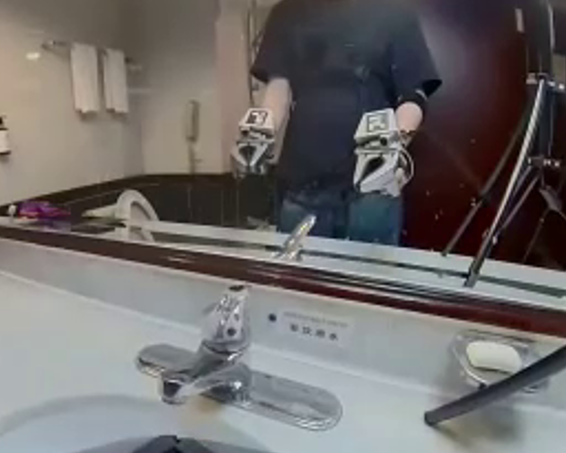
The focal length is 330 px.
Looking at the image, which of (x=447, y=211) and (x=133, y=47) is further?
(x=133, y=47)

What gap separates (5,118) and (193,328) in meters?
1.38

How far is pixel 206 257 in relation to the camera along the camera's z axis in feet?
1.50

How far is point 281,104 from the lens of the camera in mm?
1034

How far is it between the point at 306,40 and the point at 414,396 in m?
0.96

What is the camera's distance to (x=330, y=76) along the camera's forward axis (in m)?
0.99

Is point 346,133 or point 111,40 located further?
point 111,40

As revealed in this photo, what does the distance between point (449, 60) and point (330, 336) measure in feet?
4.95

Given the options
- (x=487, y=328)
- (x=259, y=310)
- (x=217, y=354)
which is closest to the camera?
(x=217, y=354)

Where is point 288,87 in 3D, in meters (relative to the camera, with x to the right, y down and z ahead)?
(0.030, -0.429, 1.033)

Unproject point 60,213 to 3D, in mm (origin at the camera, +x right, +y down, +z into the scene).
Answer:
(-1005, -85, 1312)

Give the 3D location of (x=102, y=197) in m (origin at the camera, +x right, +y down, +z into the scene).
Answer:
(-1.013, -0.188, 1.727)

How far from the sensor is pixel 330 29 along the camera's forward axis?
96.1 centimetres

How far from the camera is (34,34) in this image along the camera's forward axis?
120.2cm

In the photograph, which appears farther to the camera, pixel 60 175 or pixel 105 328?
pixel 60 175

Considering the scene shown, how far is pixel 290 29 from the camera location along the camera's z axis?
989mm

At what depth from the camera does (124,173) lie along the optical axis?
1914mm

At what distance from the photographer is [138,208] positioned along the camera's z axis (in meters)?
1.72

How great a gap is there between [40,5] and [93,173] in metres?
0.93

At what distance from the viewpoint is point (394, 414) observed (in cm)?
35.9

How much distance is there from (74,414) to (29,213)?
125.1cm

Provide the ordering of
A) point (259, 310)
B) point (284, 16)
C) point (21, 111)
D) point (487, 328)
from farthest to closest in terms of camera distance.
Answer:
point (21, 111), point (284, 16), point (259, 310), point (487, 328)

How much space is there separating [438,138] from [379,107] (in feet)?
2.21
